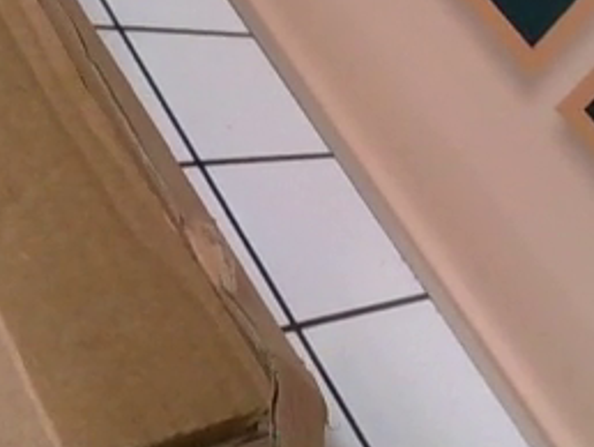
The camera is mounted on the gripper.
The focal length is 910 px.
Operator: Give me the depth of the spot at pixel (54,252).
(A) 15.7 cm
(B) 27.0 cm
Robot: A
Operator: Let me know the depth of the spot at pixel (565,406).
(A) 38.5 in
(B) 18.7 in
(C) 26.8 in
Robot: B
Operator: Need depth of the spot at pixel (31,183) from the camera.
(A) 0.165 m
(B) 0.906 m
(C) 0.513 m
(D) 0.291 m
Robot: A
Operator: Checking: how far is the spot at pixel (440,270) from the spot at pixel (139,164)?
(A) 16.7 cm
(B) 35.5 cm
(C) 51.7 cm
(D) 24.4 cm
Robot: B
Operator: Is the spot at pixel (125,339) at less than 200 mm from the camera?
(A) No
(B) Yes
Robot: B
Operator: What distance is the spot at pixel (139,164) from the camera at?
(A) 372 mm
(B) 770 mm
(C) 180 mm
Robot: C
